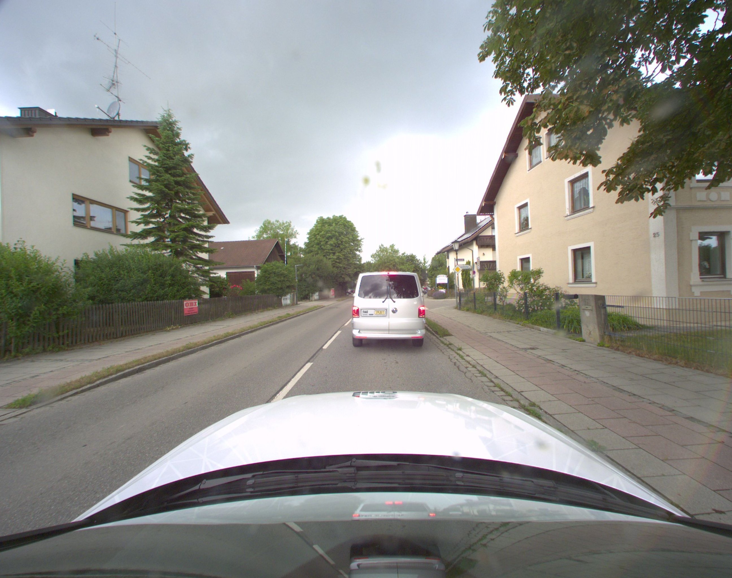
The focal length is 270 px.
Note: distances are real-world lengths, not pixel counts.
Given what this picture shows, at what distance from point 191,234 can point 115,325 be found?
681 centimetres

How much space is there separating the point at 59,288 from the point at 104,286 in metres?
4.16

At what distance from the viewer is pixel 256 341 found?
26.8 feet

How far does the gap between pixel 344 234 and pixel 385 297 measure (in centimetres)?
4241

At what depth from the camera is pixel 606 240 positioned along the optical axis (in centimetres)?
970

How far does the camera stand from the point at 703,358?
4386 millimetres

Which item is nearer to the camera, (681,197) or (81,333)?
(81,333)

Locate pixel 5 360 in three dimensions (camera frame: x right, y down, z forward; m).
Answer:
(-7.50, 1.48, 5.63)

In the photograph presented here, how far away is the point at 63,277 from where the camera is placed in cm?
660

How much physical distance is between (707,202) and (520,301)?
5.63 metres

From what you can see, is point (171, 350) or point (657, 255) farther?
point (657, 255)

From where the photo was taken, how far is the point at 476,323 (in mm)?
10464

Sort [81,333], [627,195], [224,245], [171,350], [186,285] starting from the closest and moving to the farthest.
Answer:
1. [627,195]
2. [171,350]
3. [81,333]
4. [186,285]
5. [224,245]

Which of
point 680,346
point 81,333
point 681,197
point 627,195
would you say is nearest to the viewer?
point 627,195

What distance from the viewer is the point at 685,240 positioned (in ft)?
26.1

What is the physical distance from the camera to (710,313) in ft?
26.1

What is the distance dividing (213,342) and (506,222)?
15917 mm

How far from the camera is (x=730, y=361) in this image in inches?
165

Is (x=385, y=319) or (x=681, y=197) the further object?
(x=681, y=197)

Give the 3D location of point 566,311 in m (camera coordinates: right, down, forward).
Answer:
(6.13, 0.75, 8.61)

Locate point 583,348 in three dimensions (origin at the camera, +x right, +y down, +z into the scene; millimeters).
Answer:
(4610, 1310, 5943)

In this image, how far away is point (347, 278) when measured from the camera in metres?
46.0

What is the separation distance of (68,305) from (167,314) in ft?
10.9
